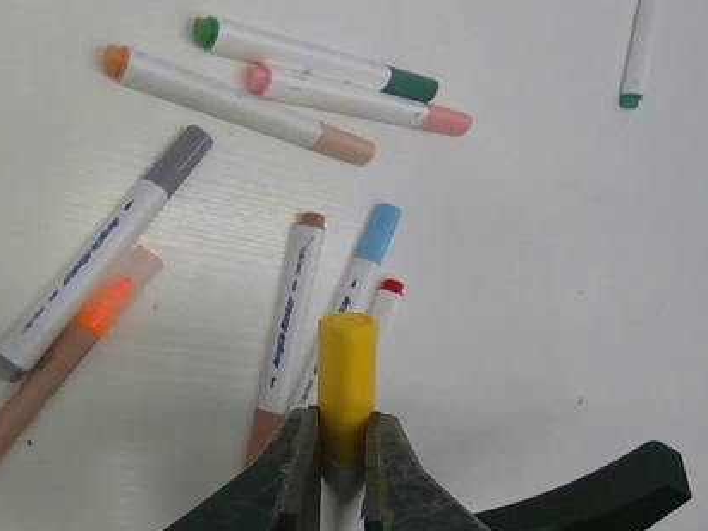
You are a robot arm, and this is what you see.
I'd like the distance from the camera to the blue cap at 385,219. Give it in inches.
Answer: 12.9 in
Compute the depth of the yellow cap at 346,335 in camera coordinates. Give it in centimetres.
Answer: 13.1 cm
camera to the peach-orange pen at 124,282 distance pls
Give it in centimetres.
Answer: 26.4 cm
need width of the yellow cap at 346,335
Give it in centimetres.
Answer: 1.1 cm
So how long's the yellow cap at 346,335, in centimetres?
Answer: 3.0 cm
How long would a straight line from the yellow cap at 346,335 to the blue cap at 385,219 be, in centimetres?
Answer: 20.7 cm
